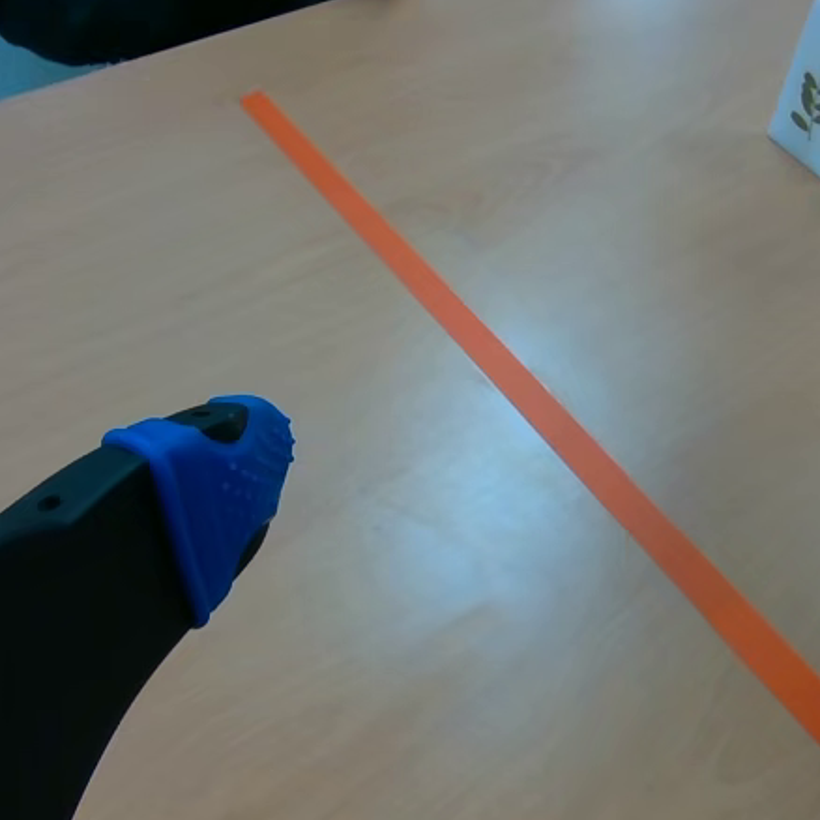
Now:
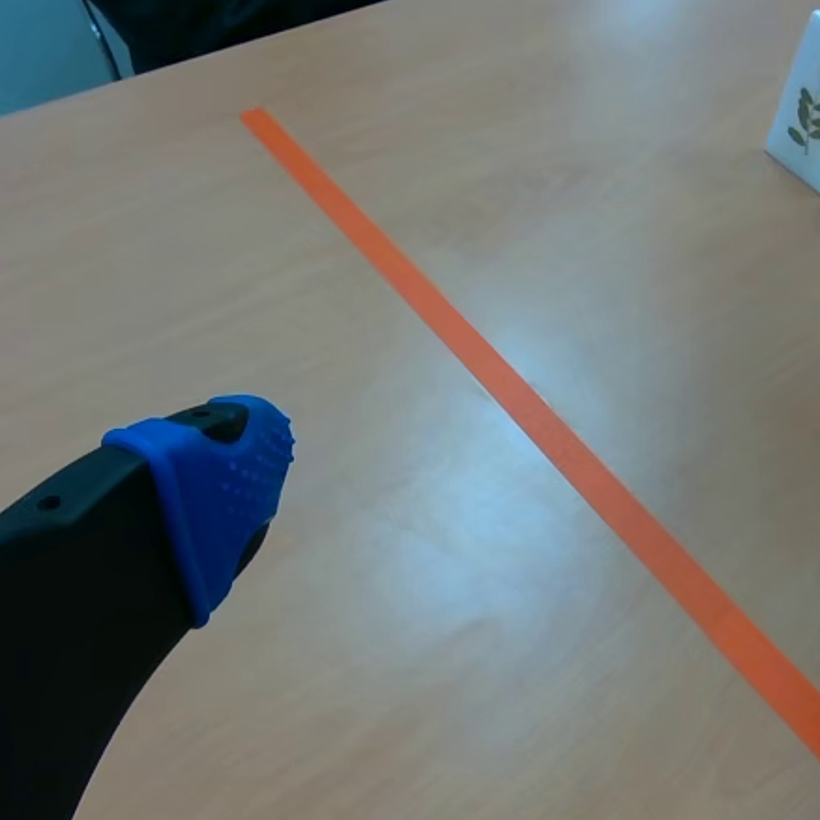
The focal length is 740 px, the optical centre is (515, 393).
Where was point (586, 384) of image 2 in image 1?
[588, 371]
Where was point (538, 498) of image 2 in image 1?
[539, 486]
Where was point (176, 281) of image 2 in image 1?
[176, 267]
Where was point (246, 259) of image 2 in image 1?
[245, 245]
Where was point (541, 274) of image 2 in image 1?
[543, 260]
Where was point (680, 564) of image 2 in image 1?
[681, 551]
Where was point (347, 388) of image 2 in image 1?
[347, 375]
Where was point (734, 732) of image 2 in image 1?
[735, 719]
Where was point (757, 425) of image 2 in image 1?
[759, 413]
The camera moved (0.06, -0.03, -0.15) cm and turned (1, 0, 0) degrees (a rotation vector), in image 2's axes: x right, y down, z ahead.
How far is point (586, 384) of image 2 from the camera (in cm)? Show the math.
Same point in image 1: (588, 371)
Lens distortion: small
With the camera's turn undone = (588, 371) rotated by (-1, 0, 0) degrees = (588, 384)
Shift in x = 588 − 586 = 2 px, too small to triangulate
Estimated depth ≈ 37.7 cm
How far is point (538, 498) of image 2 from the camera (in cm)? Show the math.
Same point in image 1: (539, 486)
Lens distortion: small
With the camera's turn undone = (539, 486) rotated by (-1, 0, 0) degrees = (539, 499)
Shift in x = 539 − 538 = 1 px, too small to triangulate
Estimated depth ≈ 34.0 cm
